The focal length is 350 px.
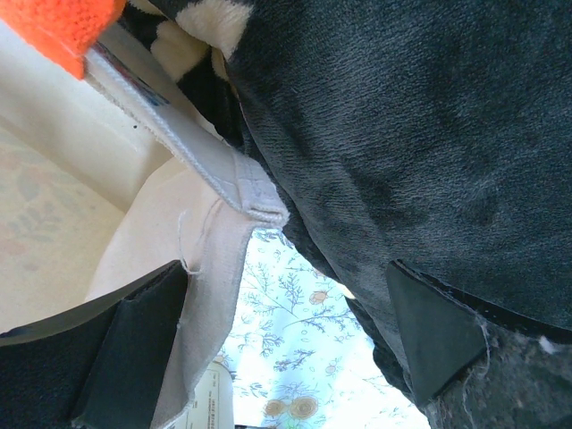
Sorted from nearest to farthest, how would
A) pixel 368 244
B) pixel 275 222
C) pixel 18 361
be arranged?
pixel 18 361 → pixel 275 222 → pixel 368 244

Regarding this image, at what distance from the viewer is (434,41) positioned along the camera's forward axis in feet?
0.375

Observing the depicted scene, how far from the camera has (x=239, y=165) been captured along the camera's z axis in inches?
5.42

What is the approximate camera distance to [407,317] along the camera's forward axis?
117 mm

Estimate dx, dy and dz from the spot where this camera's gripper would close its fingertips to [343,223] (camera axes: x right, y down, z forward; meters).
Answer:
(0.032, -0.016, 0.052)

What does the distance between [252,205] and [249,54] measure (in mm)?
73

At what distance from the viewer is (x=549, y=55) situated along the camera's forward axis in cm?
10.9

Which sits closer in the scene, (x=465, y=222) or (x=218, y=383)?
(x=465, y=222)

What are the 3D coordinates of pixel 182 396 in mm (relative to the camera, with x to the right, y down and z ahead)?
(-37, 62, 121)

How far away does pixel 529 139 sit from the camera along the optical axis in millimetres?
125

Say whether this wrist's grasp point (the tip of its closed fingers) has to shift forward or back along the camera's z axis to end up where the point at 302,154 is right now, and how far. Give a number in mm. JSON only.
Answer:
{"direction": "forward", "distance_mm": 29}

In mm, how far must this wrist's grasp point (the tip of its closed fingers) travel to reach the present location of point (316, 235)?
105

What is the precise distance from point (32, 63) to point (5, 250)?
0.164 m

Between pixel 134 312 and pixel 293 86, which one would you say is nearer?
pixel 134 312

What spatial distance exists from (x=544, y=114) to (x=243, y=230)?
0.111m

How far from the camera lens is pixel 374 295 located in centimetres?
24.3

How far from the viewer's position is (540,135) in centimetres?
12.3

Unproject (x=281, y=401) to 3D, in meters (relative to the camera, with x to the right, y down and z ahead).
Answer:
(-0.010, 0.230, 0.436)

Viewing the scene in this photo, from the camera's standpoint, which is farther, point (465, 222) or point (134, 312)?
point (465, 222)

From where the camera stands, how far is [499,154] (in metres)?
0.130

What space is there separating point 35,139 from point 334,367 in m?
0.394

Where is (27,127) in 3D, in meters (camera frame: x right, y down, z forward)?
(-0.215, -0.075, 0.284)

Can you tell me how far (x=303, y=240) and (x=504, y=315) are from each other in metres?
0.207

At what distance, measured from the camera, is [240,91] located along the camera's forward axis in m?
0.187

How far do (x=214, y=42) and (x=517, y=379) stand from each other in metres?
0.172

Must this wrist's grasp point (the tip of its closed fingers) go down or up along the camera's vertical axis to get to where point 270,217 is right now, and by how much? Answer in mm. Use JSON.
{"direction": "up", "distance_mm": 19}

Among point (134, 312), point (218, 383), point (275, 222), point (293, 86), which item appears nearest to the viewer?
point (134, 312)
